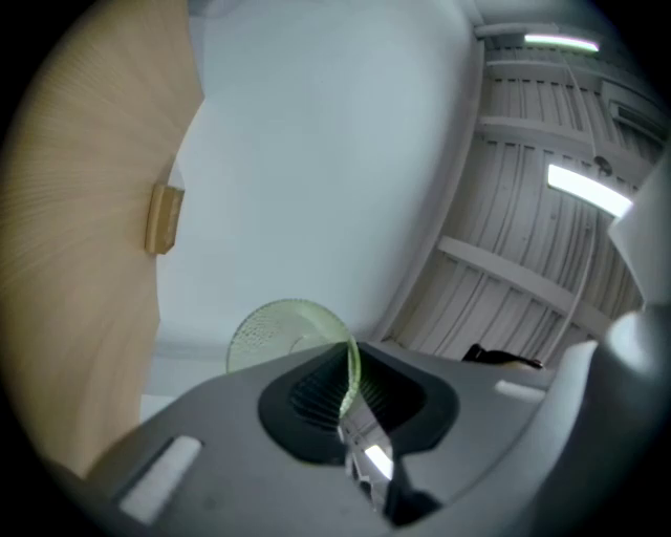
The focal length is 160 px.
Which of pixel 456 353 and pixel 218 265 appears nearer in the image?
pixel 218 265

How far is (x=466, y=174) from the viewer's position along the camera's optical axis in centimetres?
119.9

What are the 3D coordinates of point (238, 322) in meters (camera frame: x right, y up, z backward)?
(-0.549, -0.303, -0.714)

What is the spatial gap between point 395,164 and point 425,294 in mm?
1295

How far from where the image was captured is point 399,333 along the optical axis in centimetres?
167.3

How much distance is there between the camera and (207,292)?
22.57 inches

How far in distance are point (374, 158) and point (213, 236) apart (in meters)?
0.870

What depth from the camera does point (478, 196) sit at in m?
1.250

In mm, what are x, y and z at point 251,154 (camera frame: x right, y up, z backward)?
(-345, 416, -473)

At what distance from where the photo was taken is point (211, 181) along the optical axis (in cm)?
43.5

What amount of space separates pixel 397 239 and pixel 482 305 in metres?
1.022

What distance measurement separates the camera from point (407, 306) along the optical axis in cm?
148.4

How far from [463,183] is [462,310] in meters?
1.243

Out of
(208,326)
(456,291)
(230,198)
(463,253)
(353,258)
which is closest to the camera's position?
(230,198)

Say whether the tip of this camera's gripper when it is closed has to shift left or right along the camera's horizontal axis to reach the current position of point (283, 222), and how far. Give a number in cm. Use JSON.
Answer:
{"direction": "left", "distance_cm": 27.0}

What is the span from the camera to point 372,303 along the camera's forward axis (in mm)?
1311

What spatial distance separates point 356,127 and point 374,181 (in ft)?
1.008

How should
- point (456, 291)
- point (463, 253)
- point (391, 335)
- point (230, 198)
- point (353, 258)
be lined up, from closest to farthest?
point (230, 198), point (353, 258), point (463, 253), point (456, 291), point (391, 335)

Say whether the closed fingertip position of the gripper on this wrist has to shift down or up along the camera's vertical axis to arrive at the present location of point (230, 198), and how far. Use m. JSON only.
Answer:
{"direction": "up", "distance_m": 0.306}

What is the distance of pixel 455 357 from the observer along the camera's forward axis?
1.196m

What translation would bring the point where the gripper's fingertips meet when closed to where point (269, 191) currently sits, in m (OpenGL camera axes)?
(-0.304, 0.353, -0.464)

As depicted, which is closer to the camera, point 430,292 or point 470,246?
point 470,246

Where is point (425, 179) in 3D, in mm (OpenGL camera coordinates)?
(636, 660, -1055)

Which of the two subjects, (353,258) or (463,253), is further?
(463,253)

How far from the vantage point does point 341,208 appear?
78.9 cm

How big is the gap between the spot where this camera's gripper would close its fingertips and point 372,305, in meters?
1.274

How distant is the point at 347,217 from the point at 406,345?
1546 millimetres
